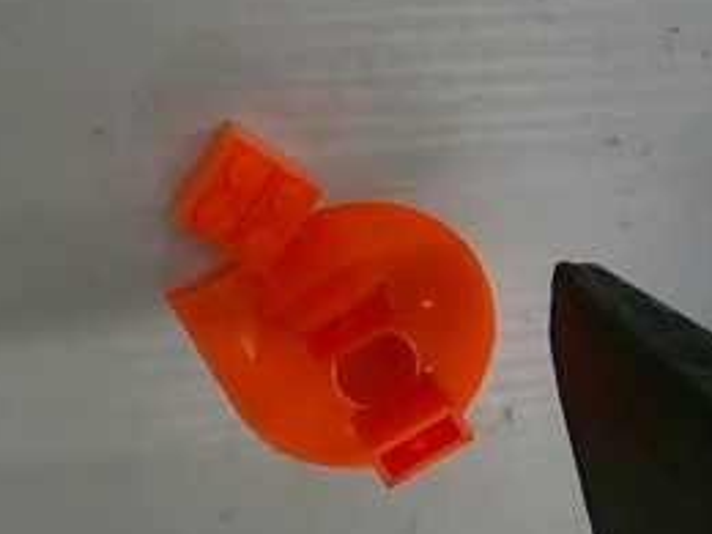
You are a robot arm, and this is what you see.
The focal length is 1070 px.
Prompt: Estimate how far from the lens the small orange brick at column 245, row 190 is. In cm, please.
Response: Approximately 15.7 cm.

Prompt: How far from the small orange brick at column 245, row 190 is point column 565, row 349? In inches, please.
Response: Approximately 2.0 in.

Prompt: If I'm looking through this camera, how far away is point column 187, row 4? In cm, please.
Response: Roughly 15.8 cm from the viewpoint.

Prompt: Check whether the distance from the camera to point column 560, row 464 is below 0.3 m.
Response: Yep.

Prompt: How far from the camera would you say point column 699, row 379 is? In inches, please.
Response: Estimated at 4.0 in.

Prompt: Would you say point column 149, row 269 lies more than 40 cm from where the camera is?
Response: Nope.

